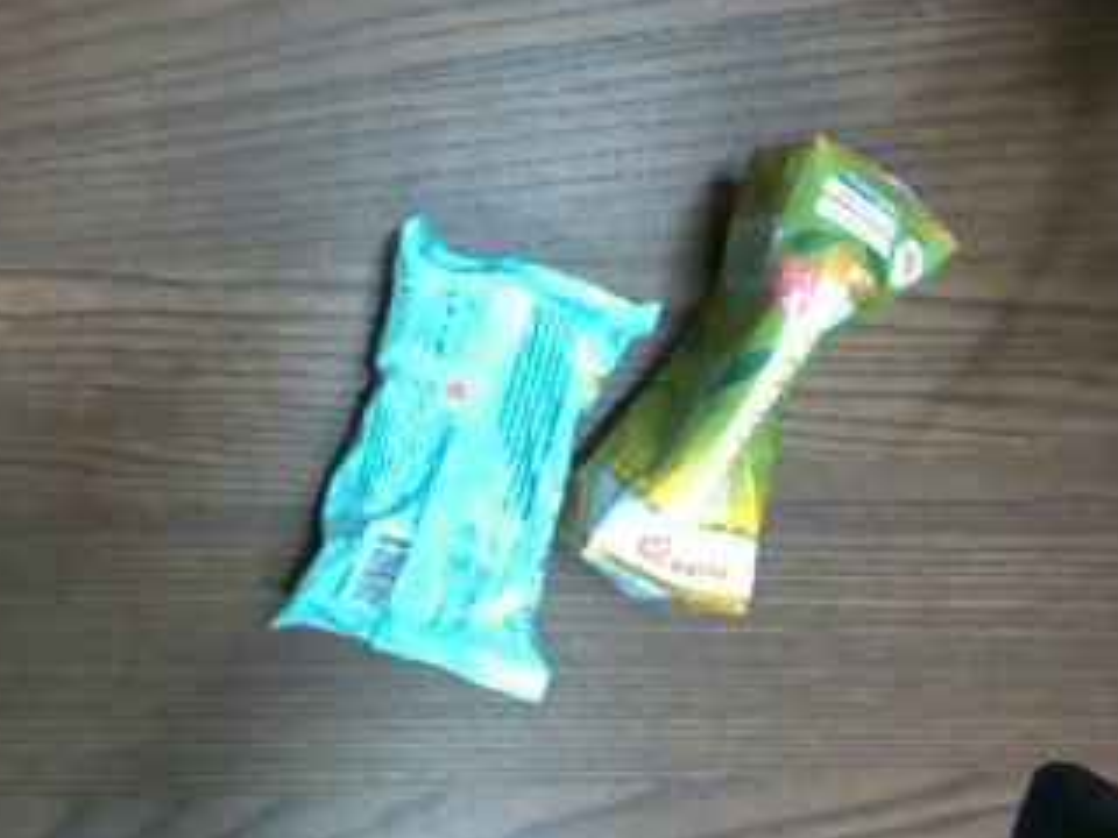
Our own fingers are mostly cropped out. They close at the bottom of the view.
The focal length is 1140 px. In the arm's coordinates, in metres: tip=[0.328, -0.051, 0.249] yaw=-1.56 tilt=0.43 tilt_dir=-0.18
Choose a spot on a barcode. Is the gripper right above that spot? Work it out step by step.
Barcode: pixel (386, 546)
Spot straight below the gripper: (319, 512)
Offset right in the image ≈ 0.019 m
Offset up in the image ≈ -0.008 m
Image right, in the arm's axes = (cos(yaw), sin(yaw)) = (cos(-1.56), sin(-1.56)) = (0.011, -1.000)
Image up, in the arm's axes = (-sin(yaw), cos(yaw)) = (1.000, 0.011)
Move = offset right · image right + offset up · image up = 0.019 · (0.011, -1.000) + (-0.008) · (1.000, 0.011) = (-0.008, -0.019) m
Goal = tip + move = (0.328, -0.051) + (-0.008, -0.019) = (0.320, -0.070) m
Distance to move = √((-0.008)² + (-0.019)²) = 0.021 m
Lined up (within 0.02 m)? 0.021 ≥ 0.02, so no
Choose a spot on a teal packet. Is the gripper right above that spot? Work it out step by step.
Teal packet: pixel (504, 340)
Spot straight below the gripper: (319, 512)
Offset right in the image ≈ 0.052 m
Offset up in the image ≈ 0.051 m
Image right, in the arm's axes = (cos(yaw), sin(yaw)) = (cos(-1.56), sin(-1.56)) = (0.011, -1.000)
Image up, in the arm's axes = (-sin(yaw), cos(yaw)) = (1.000, 0.011)
Move = offset right · image right + offset up · image up = 0.052 · (0.011, -1.000) + 0.051 · (1.000, 0.011) = (0.052, -0.051) m
Goal = tip + move = (0.328, -0.051) + (0.052, -0.051) = (0.380, -0.102) m
Distance to move = √(0.052² + (-0.051)²) = 0.073 m
Lined up (within 0.02 m)? 0.073 ≥ 0.02, so no
